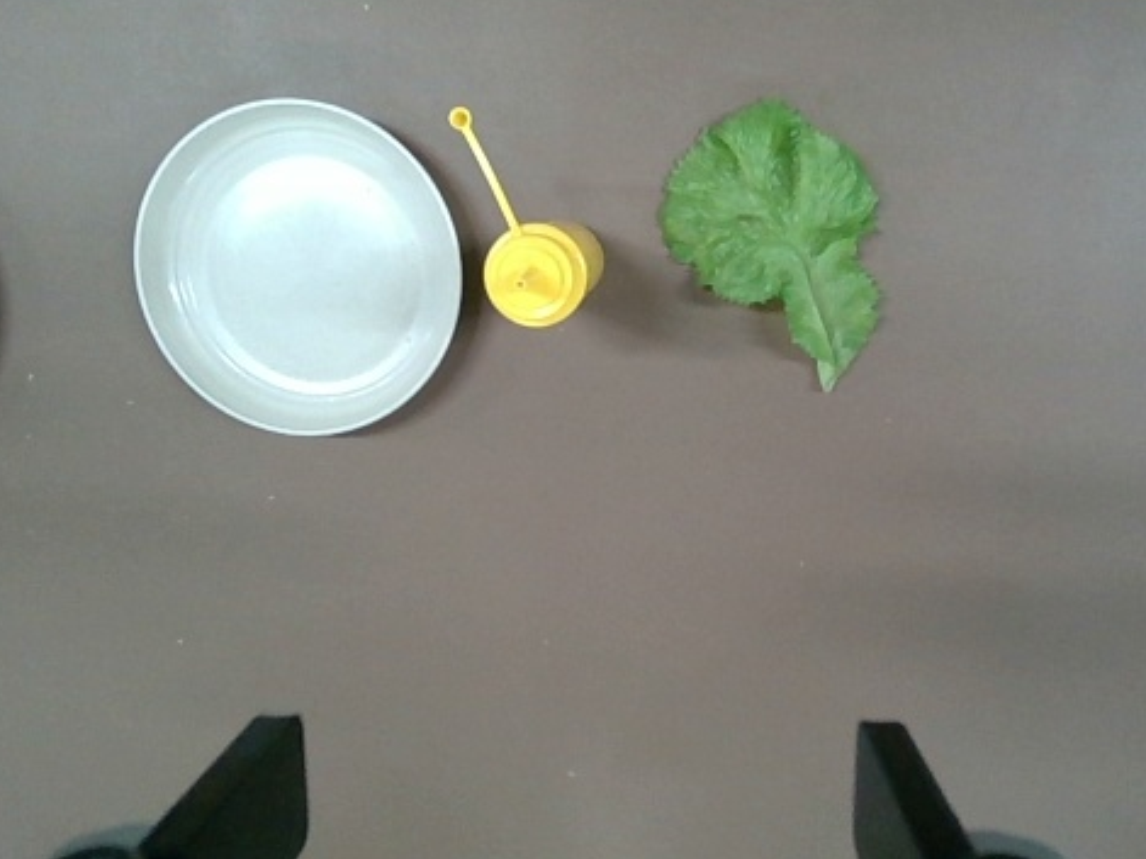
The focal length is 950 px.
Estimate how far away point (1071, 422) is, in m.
0.574
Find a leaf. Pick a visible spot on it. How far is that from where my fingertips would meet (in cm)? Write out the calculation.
Where the fingertips would meet: at (588, 743), depth ≈ 16.4 cm
Leaf: at (772, 203), depth ≈ 54.7 cm
Ahead = object depth − fingertip depth = 54.7 − 16.4 = 38.3 cm
Right of the fingertips ≈ 8.1 cm
Down from the fingertips ≈ -17.4 cm
Distance = √(ahead² + right² + down²) = √(38.3² + 8.1² + (-17.4)²) = 42.8 cm
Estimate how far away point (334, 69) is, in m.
0.556
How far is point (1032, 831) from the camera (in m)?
0.625
